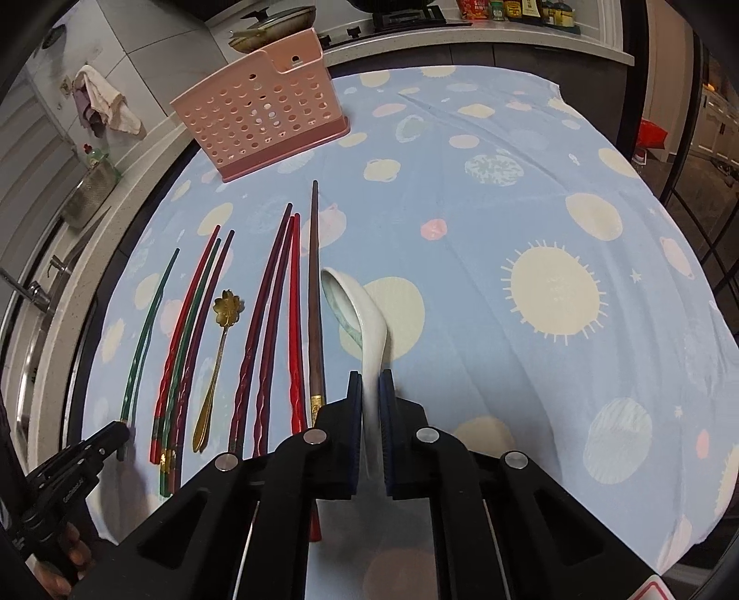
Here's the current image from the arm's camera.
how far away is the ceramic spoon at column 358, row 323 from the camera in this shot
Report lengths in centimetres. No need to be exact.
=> 16 centimetres
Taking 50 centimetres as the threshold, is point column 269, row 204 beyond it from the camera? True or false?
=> False
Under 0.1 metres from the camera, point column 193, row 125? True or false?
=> False
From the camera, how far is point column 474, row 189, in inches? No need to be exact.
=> 8 inches
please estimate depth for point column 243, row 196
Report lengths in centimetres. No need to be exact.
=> 28 centimetres
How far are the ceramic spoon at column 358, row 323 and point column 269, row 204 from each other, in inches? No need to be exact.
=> 7 inches
